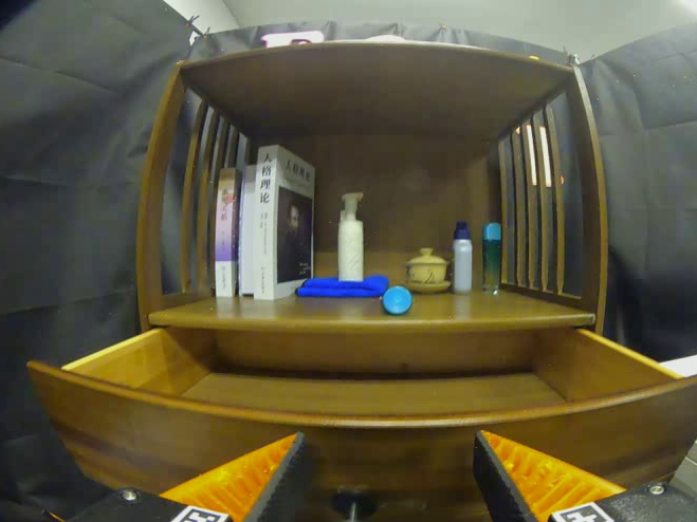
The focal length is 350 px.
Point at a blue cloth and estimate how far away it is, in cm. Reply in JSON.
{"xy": [325, 285], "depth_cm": 53.5}
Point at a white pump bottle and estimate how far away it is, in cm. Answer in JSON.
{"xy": [349, 227], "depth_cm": 57.6}
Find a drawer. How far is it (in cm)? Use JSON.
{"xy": [584, 414], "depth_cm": 15.2}
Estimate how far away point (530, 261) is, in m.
0.55
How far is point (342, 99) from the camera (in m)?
0.48
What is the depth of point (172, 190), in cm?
83.3
